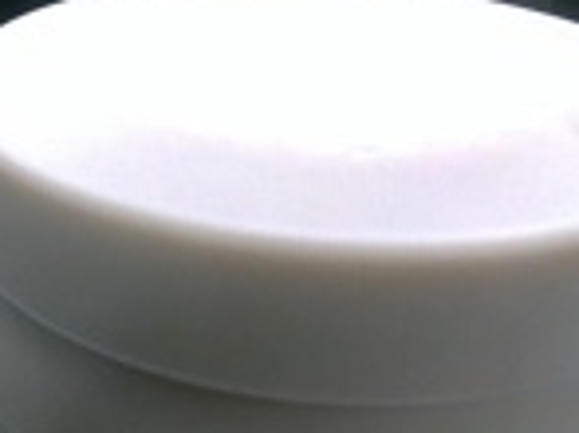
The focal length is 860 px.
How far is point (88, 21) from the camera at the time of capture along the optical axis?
8.0 centimetres

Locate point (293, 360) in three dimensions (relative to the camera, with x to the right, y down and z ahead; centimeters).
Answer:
(0.0, 0.9, 5.3)

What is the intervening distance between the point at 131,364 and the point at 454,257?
0.071 ft

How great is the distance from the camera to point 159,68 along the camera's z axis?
71 millimetres

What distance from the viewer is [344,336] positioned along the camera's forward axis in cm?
5.2

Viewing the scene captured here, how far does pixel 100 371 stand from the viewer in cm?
5.7

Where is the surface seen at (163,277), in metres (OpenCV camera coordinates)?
(-0.008, 0.004, 0.052)

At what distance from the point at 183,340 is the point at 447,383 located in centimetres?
1.7

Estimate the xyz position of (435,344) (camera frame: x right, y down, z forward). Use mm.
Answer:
(9, 8, 54)

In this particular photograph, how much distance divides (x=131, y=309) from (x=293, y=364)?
11 millimetres

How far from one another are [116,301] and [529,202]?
0.088 feet

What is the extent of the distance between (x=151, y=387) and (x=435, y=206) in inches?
0.86

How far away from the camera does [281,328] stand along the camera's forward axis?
5.2 cm

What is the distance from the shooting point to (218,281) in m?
0.051

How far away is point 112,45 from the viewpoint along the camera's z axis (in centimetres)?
7.5

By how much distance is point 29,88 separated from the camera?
65 millimetres

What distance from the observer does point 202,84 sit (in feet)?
0.226
